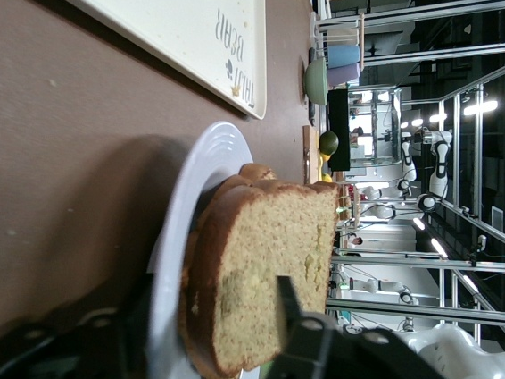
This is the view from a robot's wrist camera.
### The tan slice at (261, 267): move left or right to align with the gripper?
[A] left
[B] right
[A]

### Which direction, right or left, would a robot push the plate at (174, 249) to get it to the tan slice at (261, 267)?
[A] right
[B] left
[A]

